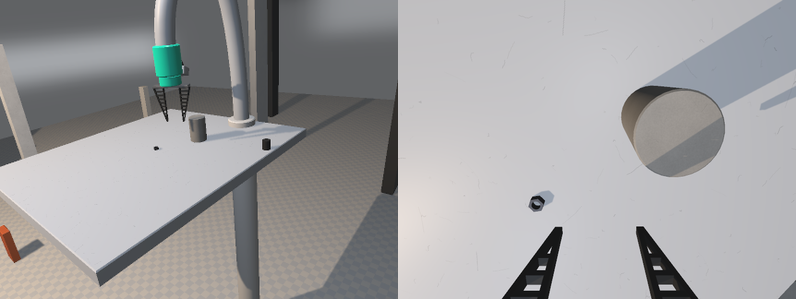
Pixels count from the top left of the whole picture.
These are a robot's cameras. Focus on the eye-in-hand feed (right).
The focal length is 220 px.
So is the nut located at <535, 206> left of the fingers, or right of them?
left

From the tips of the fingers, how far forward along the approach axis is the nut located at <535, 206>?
0.072 m

